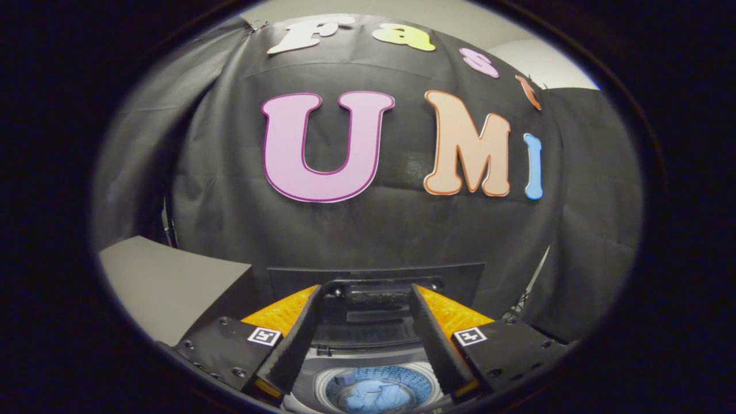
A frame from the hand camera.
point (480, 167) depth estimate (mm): 419
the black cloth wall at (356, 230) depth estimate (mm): 432
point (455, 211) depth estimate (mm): 448
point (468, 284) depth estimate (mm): 274
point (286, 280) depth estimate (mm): 234
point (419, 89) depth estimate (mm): 357
